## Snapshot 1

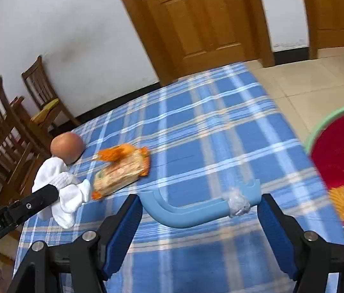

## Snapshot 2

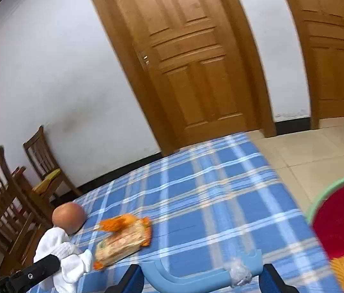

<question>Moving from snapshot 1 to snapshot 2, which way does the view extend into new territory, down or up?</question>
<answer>up</answer>
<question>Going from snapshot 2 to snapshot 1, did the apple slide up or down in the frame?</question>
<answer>up</answer>
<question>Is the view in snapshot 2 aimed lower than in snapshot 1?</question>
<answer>no</answer>
